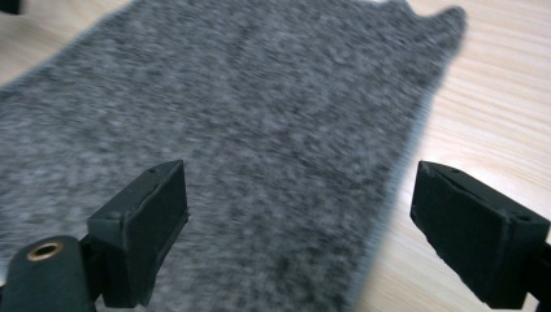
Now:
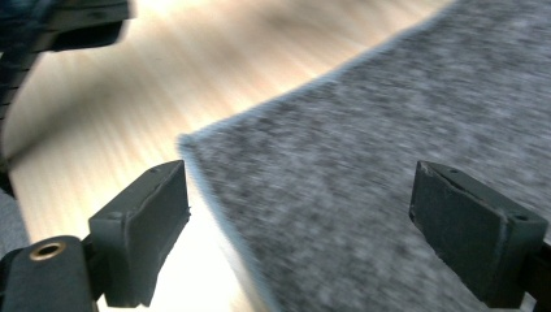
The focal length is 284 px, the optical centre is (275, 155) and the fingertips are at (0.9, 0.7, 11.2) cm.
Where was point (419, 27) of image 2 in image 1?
[120, 10]
